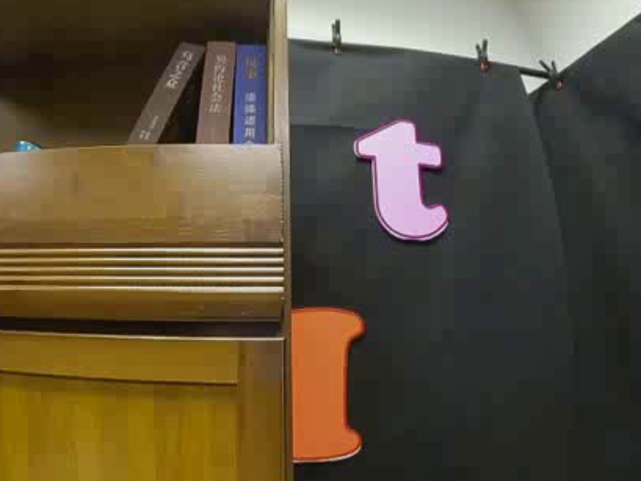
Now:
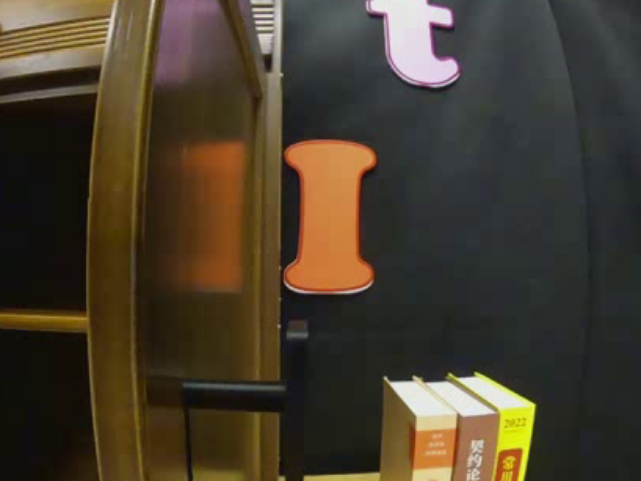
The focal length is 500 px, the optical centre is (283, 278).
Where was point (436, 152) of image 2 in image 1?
[423, 311]
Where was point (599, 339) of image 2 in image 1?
[585, 480]
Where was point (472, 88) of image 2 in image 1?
[459, 237]
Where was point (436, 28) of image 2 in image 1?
[425, 171]
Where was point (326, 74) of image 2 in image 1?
[316, 230]
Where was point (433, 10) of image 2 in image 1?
[421, 148]
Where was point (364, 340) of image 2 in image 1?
out of view
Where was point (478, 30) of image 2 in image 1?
[466, 168]
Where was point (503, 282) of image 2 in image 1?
[491, 437]
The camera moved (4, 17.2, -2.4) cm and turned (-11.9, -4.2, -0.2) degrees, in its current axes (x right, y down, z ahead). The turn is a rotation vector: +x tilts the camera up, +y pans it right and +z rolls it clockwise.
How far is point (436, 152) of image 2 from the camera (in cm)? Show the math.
In image 1: (423, 311)
Lens distortion: too large to triangulate
Depth by eye: about 99.1 cm
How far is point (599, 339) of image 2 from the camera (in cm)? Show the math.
In image 1: (585, 480)
Lens distortion: too large to triangulate
Depth by eye: about 94.0 cm
